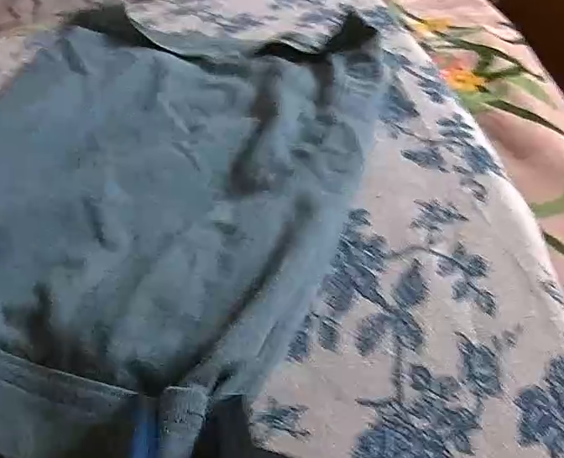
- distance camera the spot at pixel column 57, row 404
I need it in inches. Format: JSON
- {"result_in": 4.9}
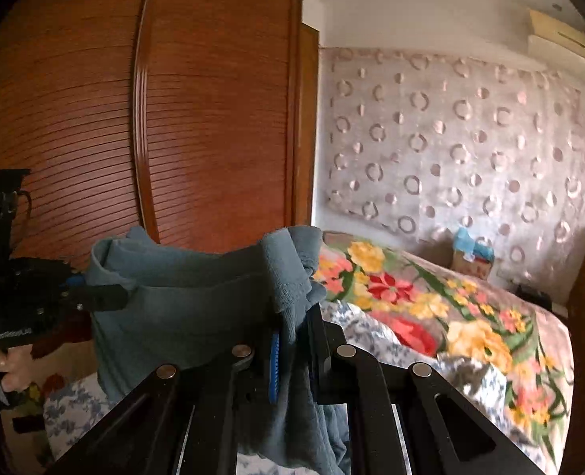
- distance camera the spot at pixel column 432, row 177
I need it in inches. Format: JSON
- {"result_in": 61.7}
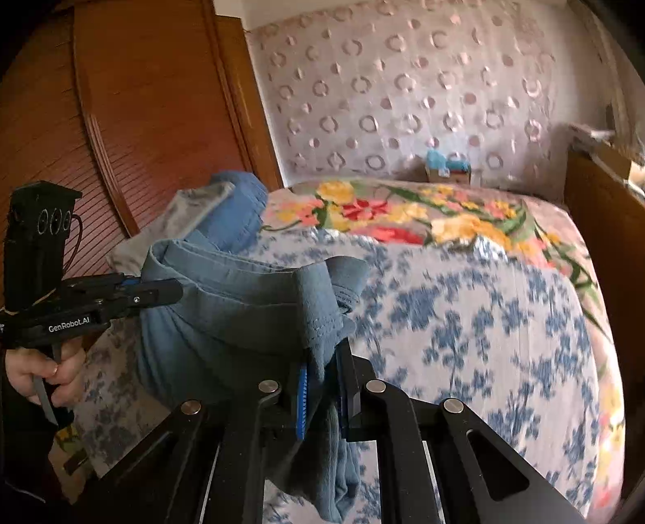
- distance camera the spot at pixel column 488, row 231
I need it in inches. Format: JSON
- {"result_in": 30.8}
